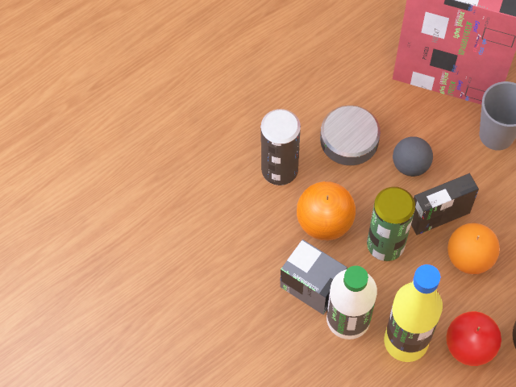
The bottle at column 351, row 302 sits 4.8 feet from the camera.
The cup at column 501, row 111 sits 5.6 feet from the camera.
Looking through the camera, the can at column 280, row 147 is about 5.2 feet away.
